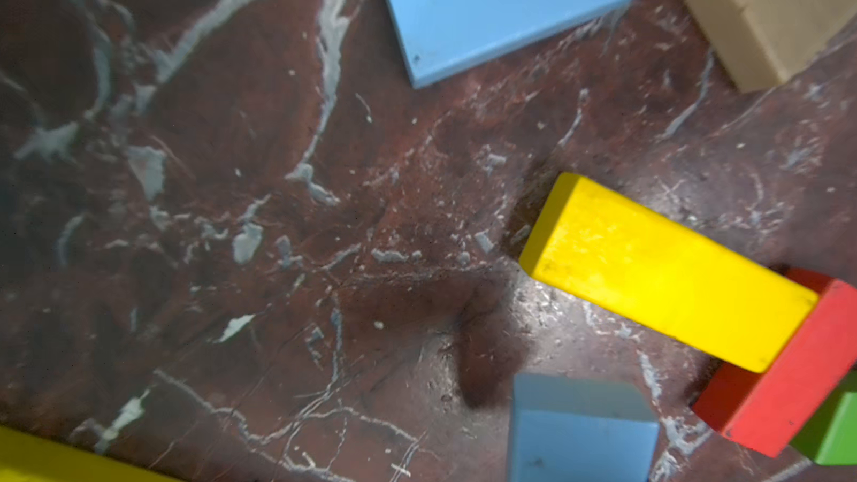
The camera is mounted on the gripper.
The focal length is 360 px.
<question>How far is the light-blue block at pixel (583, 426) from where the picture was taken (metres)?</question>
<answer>Around 0.075 m.</answer>
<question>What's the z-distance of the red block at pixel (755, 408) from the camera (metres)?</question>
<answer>Around 0.127 m.</answer>
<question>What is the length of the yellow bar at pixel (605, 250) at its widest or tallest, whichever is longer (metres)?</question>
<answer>Around 0.093 m.</answer>
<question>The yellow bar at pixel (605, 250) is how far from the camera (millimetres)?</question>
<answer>Around 105 mm.</answer>
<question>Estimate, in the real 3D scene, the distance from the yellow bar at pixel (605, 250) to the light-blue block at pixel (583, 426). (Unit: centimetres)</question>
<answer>Around 5.2 cm.</answer>
